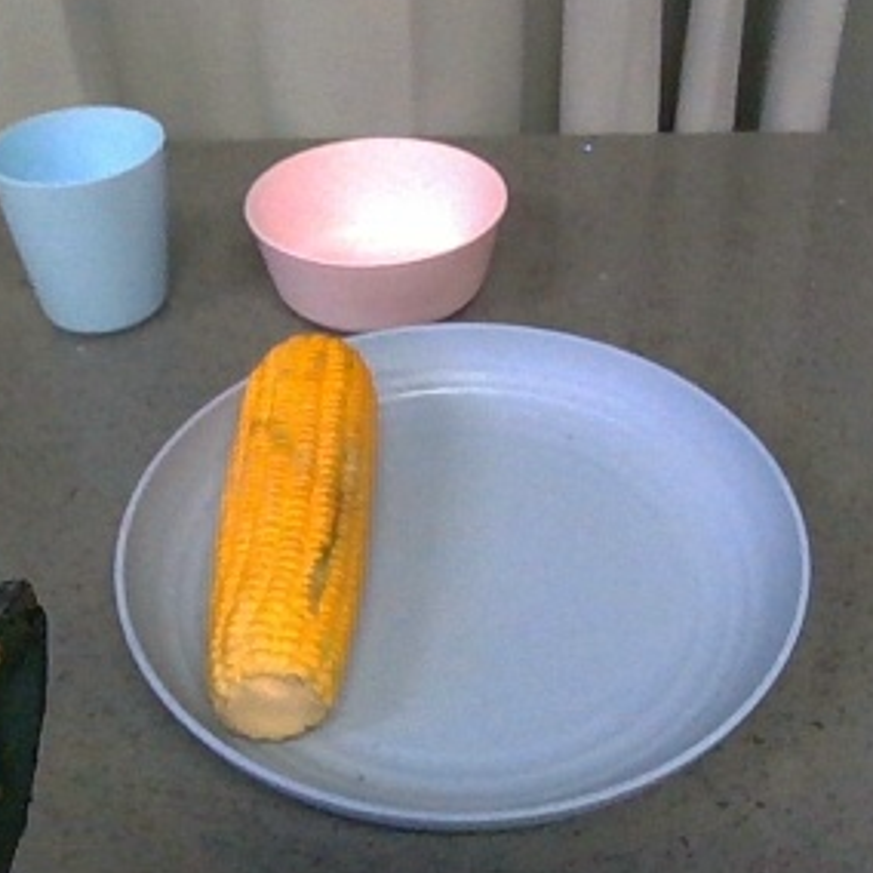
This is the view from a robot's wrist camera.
grip width for the corn at (296, 533) (centimeters): 4.6
the plate at (604, 564) distance to camera (centimeters): 41.7
the plate at (604, 564) to the corn at (296, 533) dist (centimeters): 11.0
